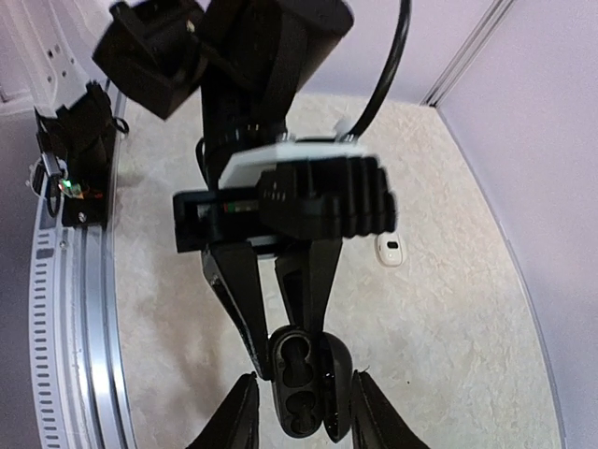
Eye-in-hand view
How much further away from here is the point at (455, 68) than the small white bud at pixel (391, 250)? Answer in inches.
Roughly 8.0 inches
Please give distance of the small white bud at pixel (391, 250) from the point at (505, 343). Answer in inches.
Roughly 11.6 inches
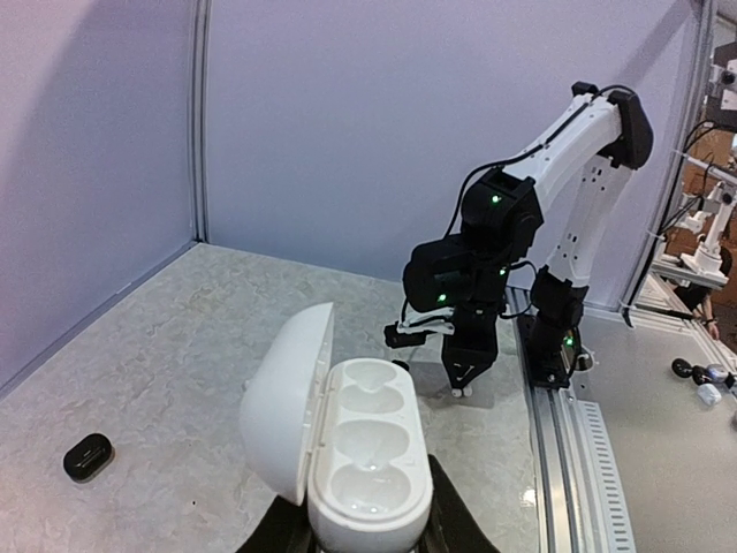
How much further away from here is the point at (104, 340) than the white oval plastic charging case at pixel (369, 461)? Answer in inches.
Roughly 17.8 inches
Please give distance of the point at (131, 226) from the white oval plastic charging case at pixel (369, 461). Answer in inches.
Roughly 30.4 inches
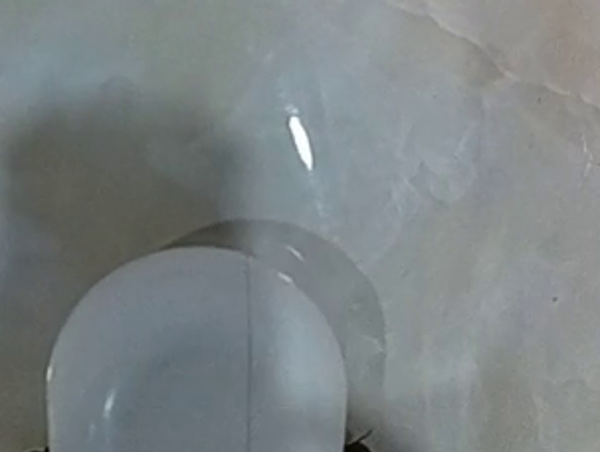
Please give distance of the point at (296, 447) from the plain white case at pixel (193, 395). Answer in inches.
Roughly 0.6 inches
